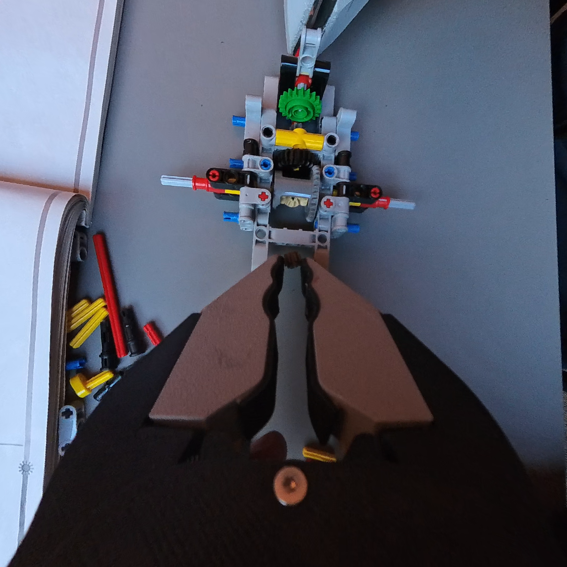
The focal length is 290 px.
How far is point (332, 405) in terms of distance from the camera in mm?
68

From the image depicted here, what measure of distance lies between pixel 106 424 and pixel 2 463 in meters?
0.117

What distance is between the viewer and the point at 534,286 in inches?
7.32

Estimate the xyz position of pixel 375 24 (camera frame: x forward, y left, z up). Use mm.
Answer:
(182, -59, 163)

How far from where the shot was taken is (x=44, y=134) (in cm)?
14.9

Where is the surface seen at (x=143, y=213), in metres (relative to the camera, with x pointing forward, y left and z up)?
(0.157, 0.075, 0.037)

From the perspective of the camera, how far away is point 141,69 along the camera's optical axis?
0.530ft

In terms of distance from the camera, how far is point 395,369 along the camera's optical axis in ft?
0.244

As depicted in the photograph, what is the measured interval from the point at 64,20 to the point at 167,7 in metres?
0.052

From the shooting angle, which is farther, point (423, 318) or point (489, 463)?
point (423, 318)

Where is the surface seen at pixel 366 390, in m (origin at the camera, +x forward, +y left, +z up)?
(0.069, -0.021, -0.027)

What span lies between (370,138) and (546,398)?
20.5cm

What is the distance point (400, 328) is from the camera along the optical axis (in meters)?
0.088

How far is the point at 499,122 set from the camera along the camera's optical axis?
19.0cm

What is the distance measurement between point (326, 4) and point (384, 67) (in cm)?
5.6

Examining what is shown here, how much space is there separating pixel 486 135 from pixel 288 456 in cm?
23.9

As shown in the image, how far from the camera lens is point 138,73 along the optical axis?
0.161 meters

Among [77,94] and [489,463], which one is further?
[77,94]

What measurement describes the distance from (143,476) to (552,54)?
1.225 feet

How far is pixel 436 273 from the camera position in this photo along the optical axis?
177 millimetres
